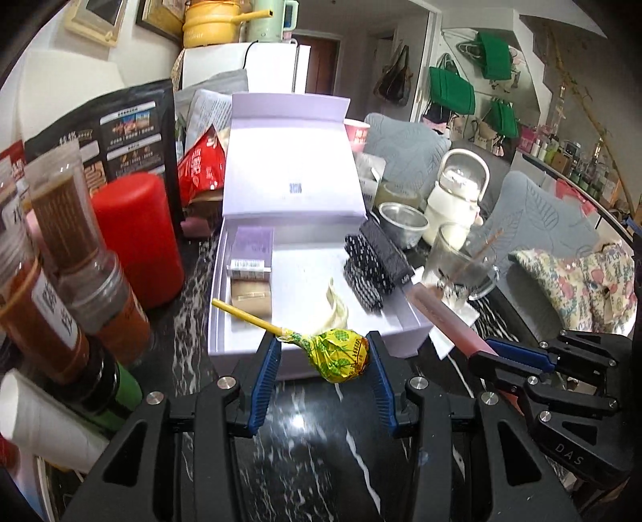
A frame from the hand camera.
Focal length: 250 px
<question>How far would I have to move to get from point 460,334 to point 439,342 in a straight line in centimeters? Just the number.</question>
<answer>15.9</answer>
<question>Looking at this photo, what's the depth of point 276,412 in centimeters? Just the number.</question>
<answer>20.1</answer>
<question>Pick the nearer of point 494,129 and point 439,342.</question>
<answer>point 439,342</answer>
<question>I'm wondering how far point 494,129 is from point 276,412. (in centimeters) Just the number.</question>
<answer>266.5</answer>
